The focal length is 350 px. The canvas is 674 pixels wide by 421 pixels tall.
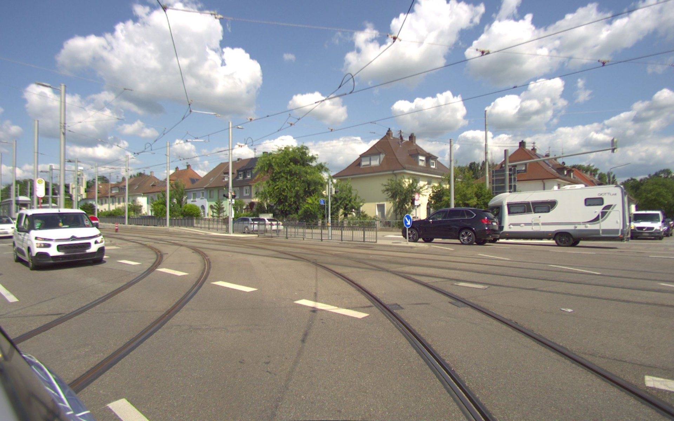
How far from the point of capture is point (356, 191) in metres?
37.0

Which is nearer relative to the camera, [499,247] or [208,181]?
[499,247]

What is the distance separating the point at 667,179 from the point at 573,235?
214ft

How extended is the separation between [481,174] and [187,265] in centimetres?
3754

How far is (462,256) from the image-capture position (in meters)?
12.0

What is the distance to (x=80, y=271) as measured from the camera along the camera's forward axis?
30.9 ft

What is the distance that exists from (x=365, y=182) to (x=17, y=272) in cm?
3312

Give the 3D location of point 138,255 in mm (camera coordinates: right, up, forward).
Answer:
(-7120, -1668, 12927)

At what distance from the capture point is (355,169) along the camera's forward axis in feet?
136

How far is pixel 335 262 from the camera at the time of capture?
10.5 meters

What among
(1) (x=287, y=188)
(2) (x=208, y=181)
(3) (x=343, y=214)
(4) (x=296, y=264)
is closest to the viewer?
(4) (x=296, y=264)

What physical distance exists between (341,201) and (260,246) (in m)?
19.6

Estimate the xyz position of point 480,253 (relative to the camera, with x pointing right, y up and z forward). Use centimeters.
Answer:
(548, -159, 1288)

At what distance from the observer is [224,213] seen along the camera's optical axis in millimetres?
52761

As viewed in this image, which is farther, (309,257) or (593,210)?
(593,210)

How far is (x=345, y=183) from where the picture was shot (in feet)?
139

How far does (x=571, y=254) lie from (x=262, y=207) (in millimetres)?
34517

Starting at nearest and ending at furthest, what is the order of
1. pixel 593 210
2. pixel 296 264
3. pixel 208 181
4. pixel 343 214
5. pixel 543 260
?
1. pixel 296 264
2. pixel 543 260
3. pixel 593 210
4. pixel 343 214
5. pixel 208 181

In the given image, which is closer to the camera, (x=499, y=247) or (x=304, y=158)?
(x=499, y=247)

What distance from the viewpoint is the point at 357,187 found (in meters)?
40.8

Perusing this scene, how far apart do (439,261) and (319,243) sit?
27.5 feet

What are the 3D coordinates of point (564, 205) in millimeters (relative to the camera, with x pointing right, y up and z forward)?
(11365, 193, 17096)

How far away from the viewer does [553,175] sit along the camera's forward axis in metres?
42.4
